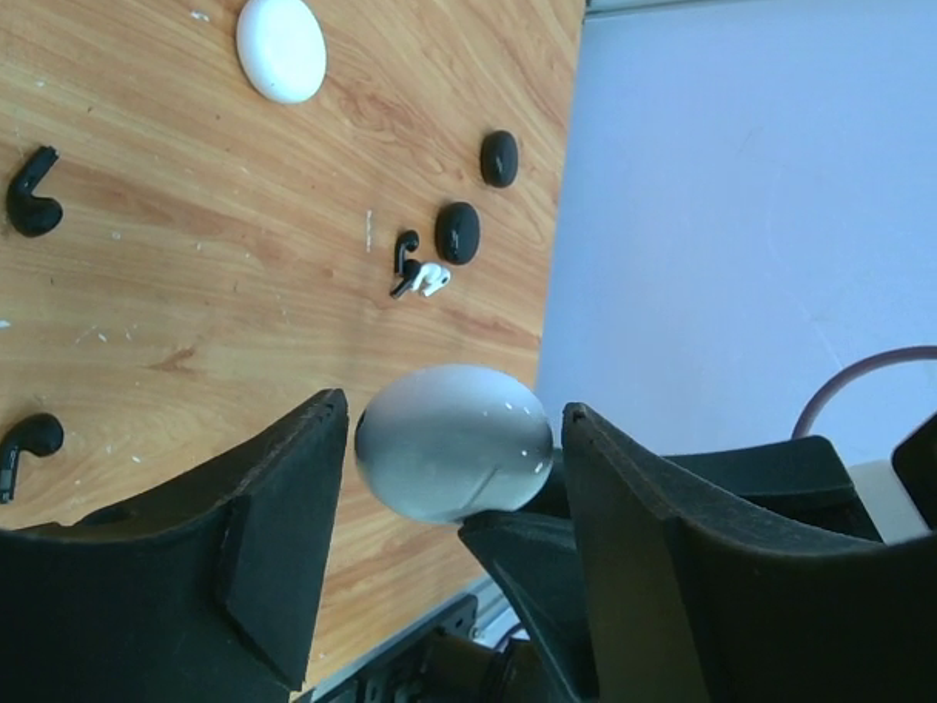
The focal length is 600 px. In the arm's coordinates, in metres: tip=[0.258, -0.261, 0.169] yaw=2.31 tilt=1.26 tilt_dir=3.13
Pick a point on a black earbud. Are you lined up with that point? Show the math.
Black earbud: pixel (34, 216)
Where the gripper would land if lowered vertically: (450, 413)
Error right in the picture ≈ -0.014 m
Error up in the picture ≈ 0.051 m
Picture right, in the arm's axes = (cos(yaw), sin(yaw)) = (cos(2.31), sin(2.31)) = (-0.674, 0.739)
Picture up, in the arm's axes = (-sin(yaw), cos(yaw)) = (-0.739, -0.674)
Move = error right × picture right + error up × picture up = -0.014 × (-0.674, 0.739) + 0.051 × (-0.739, -0.674) = (-0.028, -0.045) m
Goal = tip + move = (0.258, -0.261) + (-0.028, -0.045) = (0.230, -0.306) m
Length of the move = √((-0.028)² + (-0.045)²) = 0.053 m
Lined up (within 0.02 m)? 0.053 ≥ 0.02, so no
